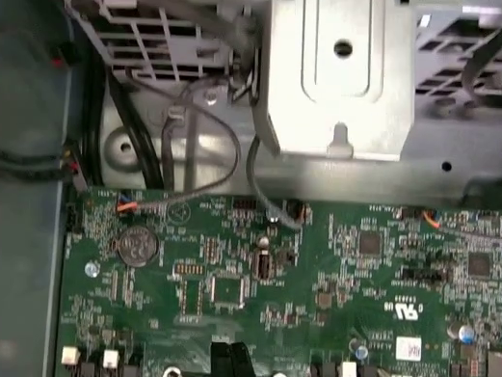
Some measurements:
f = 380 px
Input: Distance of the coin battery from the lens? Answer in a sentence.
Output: The distance from the camera to the coin battery comes out to 19.7 centimetres.
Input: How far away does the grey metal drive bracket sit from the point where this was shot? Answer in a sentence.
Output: Relative to the camera, the grey metal drive bracket sits at a depth of 12.4 centimetres.
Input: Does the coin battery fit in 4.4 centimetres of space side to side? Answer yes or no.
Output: yes
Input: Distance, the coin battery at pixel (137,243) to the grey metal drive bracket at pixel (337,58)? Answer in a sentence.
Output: The direct distance between the coin battery and the grey metal drive bracket works out to 12.7 centimetres.
